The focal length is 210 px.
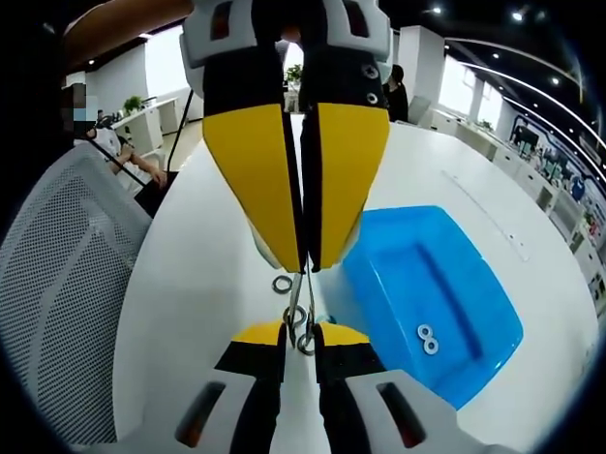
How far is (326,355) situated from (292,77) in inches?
130.88

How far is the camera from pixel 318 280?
179 millimetres

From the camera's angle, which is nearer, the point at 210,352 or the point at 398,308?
the point at 210,352

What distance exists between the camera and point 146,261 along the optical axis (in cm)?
17.7

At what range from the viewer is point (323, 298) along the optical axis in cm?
16.5

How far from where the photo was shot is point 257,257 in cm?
19.6

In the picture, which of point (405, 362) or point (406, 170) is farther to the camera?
point (406, 170)

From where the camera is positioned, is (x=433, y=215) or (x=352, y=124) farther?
(x=433, y=215)

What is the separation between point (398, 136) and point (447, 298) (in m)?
0.556

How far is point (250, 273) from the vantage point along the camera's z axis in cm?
18.1

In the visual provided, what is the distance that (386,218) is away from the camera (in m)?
0.175

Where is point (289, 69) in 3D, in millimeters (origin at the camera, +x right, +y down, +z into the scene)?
(-202, -2434, 2473)

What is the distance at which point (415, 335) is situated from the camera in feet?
0.443

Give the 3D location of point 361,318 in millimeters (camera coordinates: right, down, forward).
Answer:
(48, 75, 151)

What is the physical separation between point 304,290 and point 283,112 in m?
0.149

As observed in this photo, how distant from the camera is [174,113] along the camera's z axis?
2933 millimetres

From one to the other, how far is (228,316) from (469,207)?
414mm
